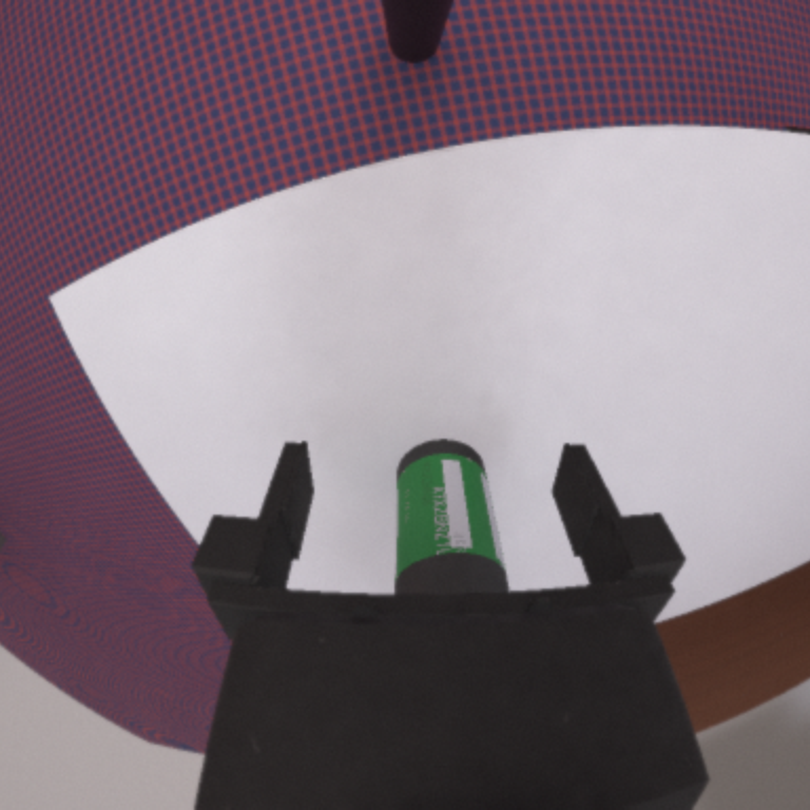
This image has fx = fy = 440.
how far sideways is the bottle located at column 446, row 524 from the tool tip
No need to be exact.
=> right by 1 cm
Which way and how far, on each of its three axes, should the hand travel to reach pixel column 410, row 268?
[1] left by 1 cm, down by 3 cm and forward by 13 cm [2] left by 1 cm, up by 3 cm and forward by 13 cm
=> [2] left by 1 cm, up by 3 cm and forward by 13 cm
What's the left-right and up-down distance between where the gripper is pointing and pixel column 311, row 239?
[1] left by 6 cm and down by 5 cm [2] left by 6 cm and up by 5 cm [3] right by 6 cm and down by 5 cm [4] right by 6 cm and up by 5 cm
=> [2] left by 6 cm and up by 5 cm
